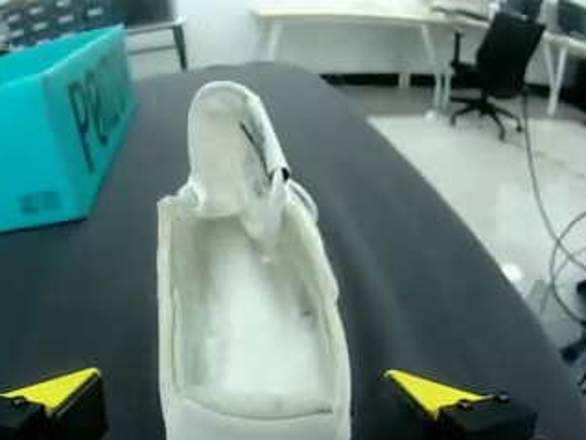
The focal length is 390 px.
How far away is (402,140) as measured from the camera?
7.759 feet

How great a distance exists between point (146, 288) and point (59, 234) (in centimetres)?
13.6

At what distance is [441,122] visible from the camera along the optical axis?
2680mm

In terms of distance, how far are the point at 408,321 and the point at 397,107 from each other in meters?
2.887

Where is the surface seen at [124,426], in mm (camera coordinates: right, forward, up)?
(-95, 188, -121)

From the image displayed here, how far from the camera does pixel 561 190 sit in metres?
1.952

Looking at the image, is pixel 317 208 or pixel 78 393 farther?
pixel 317 208

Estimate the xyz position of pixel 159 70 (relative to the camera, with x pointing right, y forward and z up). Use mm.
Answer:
(-1068, 2902, 1241)

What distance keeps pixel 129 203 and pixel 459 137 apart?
2.521m

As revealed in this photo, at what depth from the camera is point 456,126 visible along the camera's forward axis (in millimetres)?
2620

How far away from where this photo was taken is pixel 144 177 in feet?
1.408

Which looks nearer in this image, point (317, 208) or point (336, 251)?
point (336, 251)

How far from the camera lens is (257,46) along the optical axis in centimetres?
291.9

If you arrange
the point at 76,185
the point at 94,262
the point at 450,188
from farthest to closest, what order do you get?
the point at 450,188 > the point at 76,185 > the point at 94,262

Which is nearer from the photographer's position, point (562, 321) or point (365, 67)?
point (562, 321)

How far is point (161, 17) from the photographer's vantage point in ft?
7.624

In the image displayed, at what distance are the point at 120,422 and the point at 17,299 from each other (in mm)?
160

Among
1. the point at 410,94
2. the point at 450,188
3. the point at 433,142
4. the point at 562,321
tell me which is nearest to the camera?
the point at 562,321

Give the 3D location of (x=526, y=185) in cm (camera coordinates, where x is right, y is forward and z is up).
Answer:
(137.3, 198.4, 21.0)

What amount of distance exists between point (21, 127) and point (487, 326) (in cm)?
42.2

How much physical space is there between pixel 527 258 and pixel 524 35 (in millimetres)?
1542

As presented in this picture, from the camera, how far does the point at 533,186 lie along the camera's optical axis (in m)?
1.934

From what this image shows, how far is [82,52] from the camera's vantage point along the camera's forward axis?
0.368m
